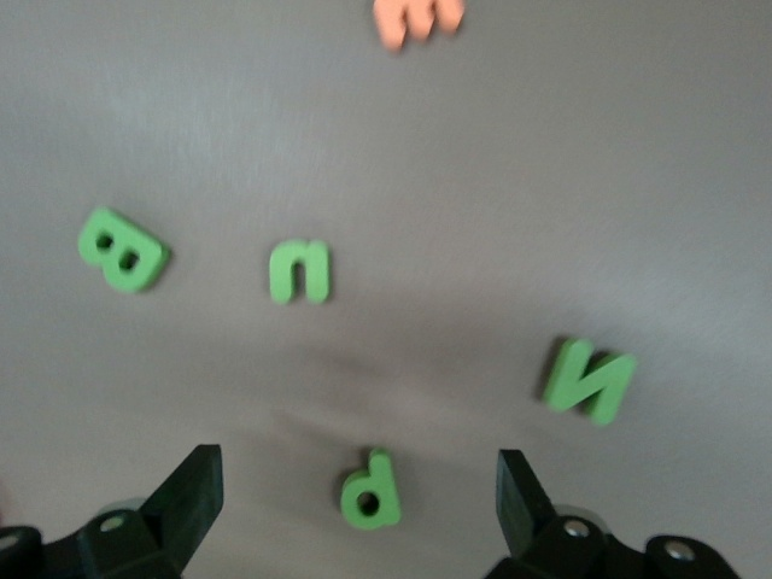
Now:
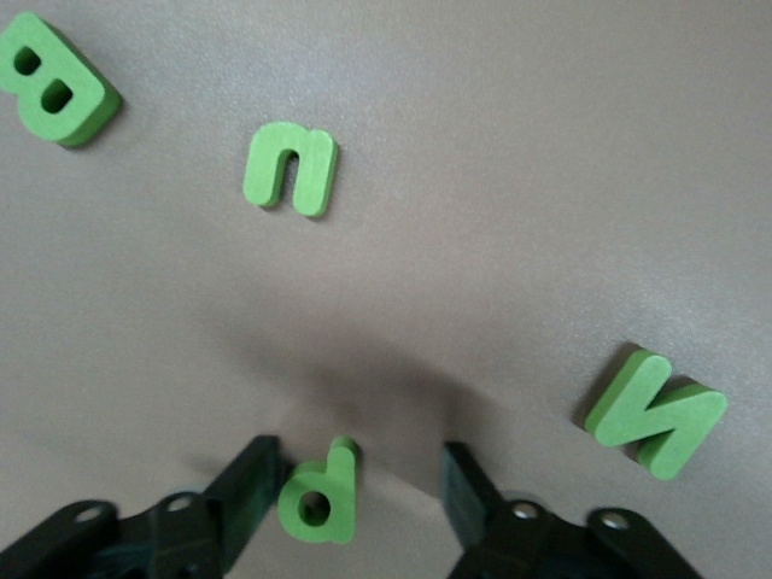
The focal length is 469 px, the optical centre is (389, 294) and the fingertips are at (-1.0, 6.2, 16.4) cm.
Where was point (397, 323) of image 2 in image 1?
[396, 360]
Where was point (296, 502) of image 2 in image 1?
[354, 501]
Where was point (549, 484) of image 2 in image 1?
[528, 448]
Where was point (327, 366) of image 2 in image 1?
[355, 401]
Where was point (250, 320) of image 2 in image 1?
[292, 382]
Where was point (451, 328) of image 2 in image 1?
[435, 354]
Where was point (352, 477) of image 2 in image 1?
[391, 476]
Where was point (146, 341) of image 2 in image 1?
[220, 414]
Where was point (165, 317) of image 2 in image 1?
[231, 394]
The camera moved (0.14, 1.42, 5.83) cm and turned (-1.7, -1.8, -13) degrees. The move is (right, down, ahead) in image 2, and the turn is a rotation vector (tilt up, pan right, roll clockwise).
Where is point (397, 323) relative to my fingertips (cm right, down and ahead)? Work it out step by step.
In image 1: (396, 360)
Lens distortion: small
Without the rotation = (396, 360) rotated by (1.7, 1.8, 13) degrees = (397, 348)
Shift in y = 348 - 323 = 25 px
Pixels from centre = 348 - 294 = 54 px
Depth = (focal length × move down - pixels from centre × move ahead) / shift = (469 × 1.42 - 54 × 5.83) / 25 = (665.98 - 314.82) / 25 = 351.16 / 25 = 14.0 cm
Right of the camera = (x - centre x) × depth / focal length = (397 - 389) × 14.0 / 469 = 0.2 cm
Down from the camera = (y - centre y) × depth / focal length = (323 - 294) × 14.0 / 469 = 0.9 cm
From the fingertips = (right, down, depth) - fingertips = (0.2, 0.9, 14.0) - (-1.0, 6.2, 16.4) = (1.2, -5.3, -2.4) cm
If I closed now, would that point be between the fingertips? no
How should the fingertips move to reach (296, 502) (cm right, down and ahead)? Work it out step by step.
In image 1: (354, 501)
Lens distortion: small
Without the rotation = (354, 501) rotated by (1.7, 1.8, 13) degrees = (326, 473)
Shift in x = 326 - 296 = 30 px
Pixels from centre = 326 - 389 = -63 px
Depth = (focal length × move right - pixels from centre × move ahead) / shift = (469 × 0.14 - (-63) × 5.83) / 30 = (65.66 - (-367.29)) / 30 = 432.95 / 30 = 14.4 cm
Right of the camera = (x - centre x) × depth / focal length = (296 - 389) × 14.4 / 469 = -2.9 cm
Down from the camera = (y - centre y) × depth / focal length = (502 - 294) × 14.4 / 469 = 6.4 cm
From the fingertips = (right, down, depth) - fingertips = (-2.9, 6.4, 14.4) - (-1.0, 6.2, 16.4) = (-1.9, 0.2, -2.0) cm
If I closed now, would that point be between the fingertips? yes
